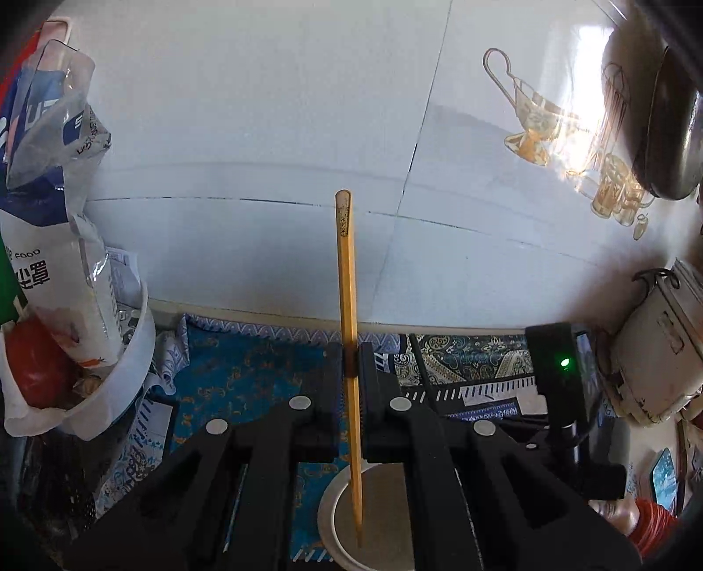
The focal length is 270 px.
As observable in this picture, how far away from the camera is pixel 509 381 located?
1.015 feet

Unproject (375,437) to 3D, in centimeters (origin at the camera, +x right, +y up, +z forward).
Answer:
(0.7, -4.4, 6.8)

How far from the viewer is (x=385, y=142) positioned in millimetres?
175

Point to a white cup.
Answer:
(328, 523)

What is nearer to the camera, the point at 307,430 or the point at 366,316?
the point at 307,430

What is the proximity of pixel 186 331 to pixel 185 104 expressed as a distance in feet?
0.724

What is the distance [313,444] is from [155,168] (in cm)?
23.1

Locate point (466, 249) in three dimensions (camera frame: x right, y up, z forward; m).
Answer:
(0.109, 0.031, 0.240)

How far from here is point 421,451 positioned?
0.190ft

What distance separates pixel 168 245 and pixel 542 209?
36.5cm

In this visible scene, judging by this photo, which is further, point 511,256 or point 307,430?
point 511,256

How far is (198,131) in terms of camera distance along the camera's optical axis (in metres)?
0.155

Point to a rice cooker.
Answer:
(650, 352)

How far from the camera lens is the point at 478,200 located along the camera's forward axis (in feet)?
0.677

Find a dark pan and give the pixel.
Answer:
(664,132)

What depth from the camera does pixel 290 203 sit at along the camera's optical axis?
20.3 centimetres

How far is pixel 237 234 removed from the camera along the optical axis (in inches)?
8.54

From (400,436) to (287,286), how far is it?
0.207 metres

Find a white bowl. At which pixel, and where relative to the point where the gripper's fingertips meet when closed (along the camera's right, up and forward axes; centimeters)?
[128,352], offset (-17.0, -1.8, 1.7)

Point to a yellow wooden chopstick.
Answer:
(345, 264)

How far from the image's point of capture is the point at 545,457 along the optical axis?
0.097 meters

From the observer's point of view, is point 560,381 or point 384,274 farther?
point 384,274
